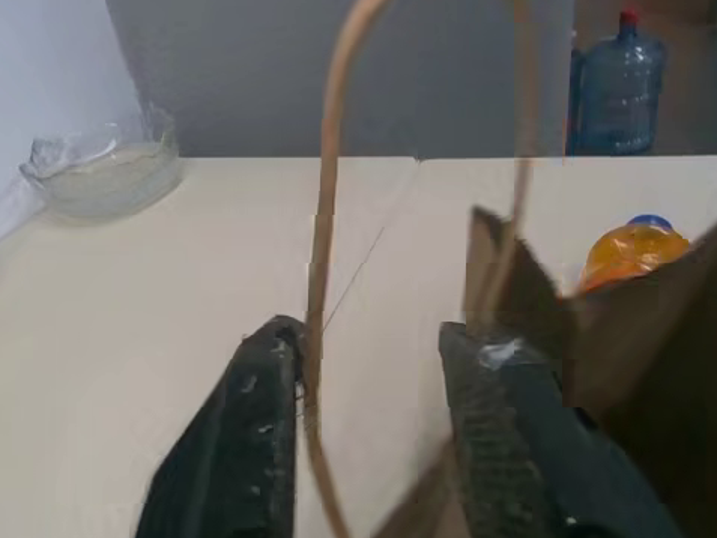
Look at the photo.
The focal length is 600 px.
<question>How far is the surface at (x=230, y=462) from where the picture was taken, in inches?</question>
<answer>Somewhere near 2.5in.</answer>
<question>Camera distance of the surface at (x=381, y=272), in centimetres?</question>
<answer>It's roughly 44.4cm from the lens.</answer>
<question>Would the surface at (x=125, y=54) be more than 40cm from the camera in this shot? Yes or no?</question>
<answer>yes</answer>
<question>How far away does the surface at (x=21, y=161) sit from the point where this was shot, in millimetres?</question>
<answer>626mm, roughly.</answer>
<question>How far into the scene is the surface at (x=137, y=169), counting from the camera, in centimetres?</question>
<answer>Close to 59.8cm.</answer>
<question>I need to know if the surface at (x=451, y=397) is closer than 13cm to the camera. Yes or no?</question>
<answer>yes</answer>
